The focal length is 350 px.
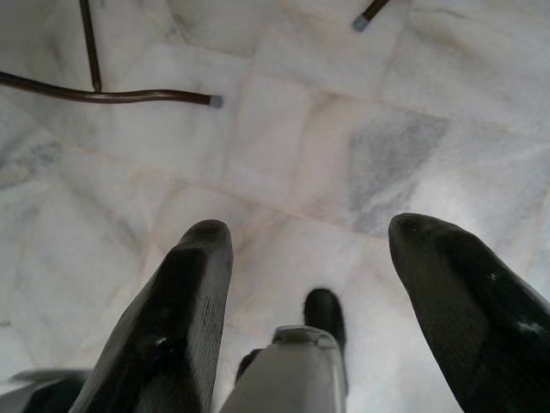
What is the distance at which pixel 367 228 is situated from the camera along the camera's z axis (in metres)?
0.637

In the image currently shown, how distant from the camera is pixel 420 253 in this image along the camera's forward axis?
0.270ft

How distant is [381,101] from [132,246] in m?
0.599

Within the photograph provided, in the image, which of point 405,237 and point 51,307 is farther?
point 51,307

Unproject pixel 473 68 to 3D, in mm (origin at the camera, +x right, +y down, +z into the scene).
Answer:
(376, -255, 641)

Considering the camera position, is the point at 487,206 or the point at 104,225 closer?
the point at 487,206

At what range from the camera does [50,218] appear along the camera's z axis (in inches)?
32.94

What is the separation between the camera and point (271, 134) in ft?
2.321

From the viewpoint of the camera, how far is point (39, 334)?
0.783m

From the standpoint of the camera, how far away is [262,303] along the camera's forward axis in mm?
658

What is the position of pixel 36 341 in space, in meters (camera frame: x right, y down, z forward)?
(-0.538, 0.310, 0.781)

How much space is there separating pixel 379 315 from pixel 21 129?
0.964m

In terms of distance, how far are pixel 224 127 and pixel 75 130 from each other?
0.405 metres

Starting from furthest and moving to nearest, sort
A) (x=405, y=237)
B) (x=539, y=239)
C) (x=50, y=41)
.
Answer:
(x=50, y=41)
(x=539, y=239)
(x=405, y=237)

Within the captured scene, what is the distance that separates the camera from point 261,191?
2.273ft

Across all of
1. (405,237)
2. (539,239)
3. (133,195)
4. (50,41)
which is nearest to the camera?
(405,237)

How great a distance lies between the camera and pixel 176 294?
62 mm

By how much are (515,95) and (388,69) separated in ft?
0.751

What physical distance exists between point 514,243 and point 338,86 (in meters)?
0.428

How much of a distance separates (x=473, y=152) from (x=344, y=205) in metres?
0.249

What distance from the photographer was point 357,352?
2.000 ft

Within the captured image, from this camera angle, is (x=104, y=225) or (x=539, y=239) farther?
(x=104, y=225)

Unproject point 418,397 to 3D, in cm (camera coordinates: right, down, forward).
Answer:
(24.4, 32.7, 58.1)
